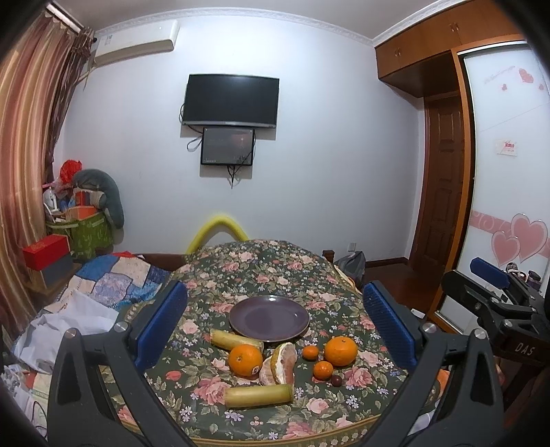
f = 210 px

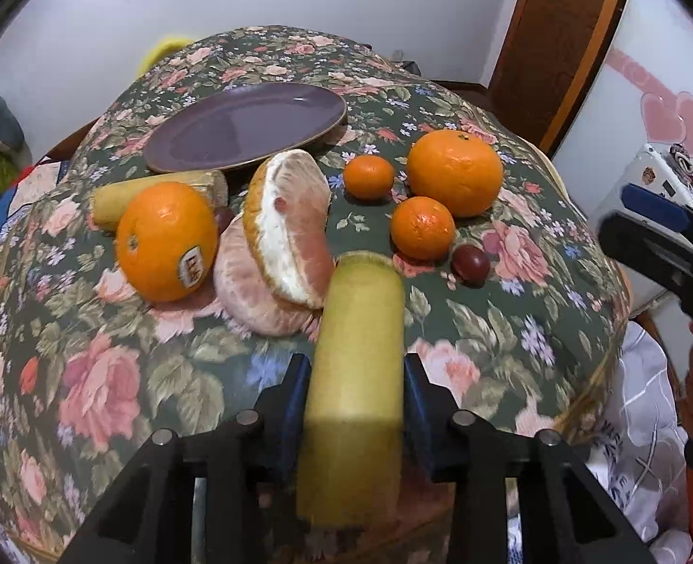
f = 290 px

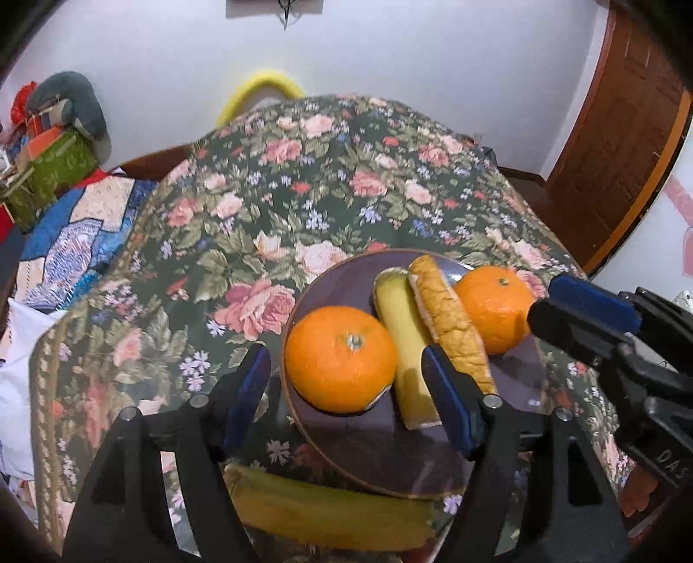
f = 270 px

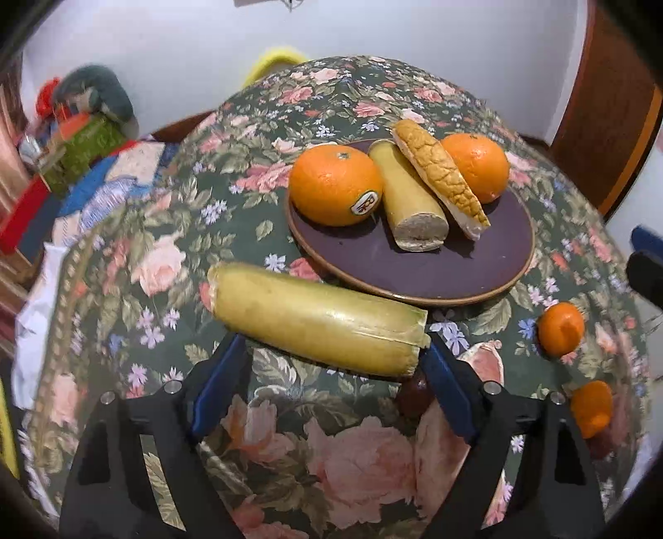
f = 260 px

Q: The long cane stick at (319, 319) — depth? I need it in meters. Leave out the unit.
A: 0.11
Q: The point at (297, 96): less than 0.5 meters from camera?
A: yes
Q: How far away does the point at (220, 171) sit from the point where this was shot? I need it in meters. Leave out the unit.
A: 0.21
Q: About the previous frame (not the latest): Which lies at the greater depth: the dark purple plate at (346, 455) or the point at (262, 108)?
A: point at (262, 108)
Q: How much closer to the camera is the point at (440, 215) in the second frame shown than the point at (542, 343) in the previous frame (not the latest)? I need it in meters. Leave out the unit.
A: 0.04
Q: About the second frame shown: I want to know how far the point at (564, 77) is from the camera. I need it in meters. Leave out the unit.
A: 1.09
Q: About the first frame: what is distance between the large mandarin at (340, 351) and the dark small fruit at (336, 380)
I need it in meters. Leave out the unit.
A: 0.06
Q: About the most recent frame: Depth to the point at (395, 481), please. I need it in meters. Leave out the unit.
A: 0.08
